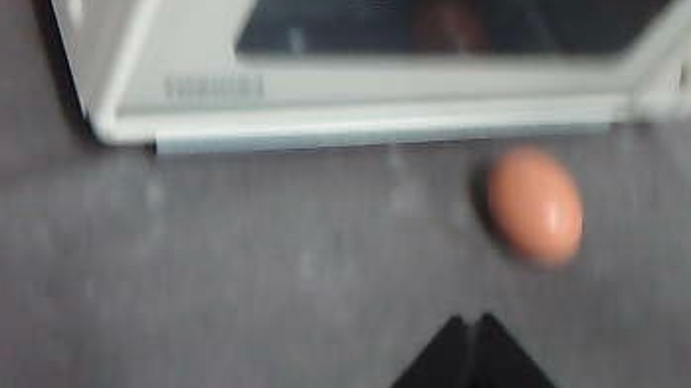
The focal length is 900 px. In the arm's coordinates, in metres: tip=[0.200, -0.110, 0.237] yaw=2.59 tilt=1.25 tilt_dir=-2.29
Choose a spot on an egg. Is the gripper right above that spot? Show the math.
Egg: at (531, 193)
Where the gripper would land: below the image
Offset right in the image ≈ 0.118 m
Offset up in the image ≈ 0.240 m
Image right, in the arm's axes = (cos(yaw), sin(yaw)) = (cos(2.59), sin(2.59)) = (-0.852, 0.524)
Image up, in the arm's axes = (-sin(yaw), cos(yaw)) = (-0.524, -0.852)
Move = offset right × image right + offset up × image up = 0.118 × (-0.852, 0.524) + 0.240 × (-0.524, -0.852) = (-0.226, -0.143) m
Target = tip + move = (0.200, -0.110) + (-0.226, -0.143) = (-0.026, -0.253) m
Length of the move = √((-0.226)² + (-0.143)²) = 0.267 m
Lined up (within 0.02 m)? 0.267 ≥ 0.02, so no
